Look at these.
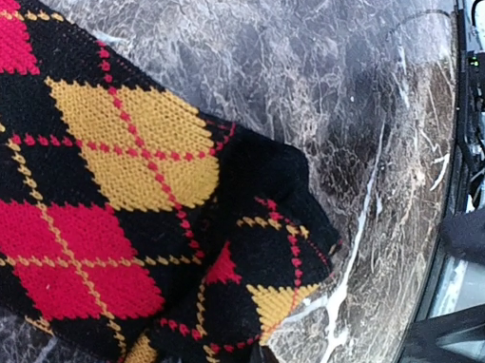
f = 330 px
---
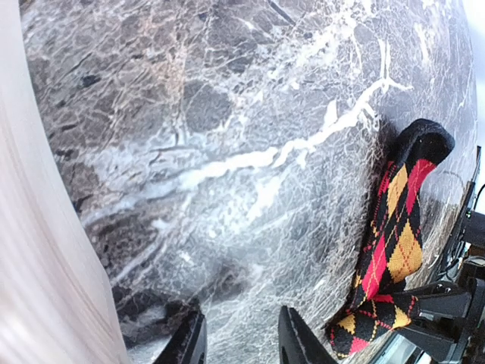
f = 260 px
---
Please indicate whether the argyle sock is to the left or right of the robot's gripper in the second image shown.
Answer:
right
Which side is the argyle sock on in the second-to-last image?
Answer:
left
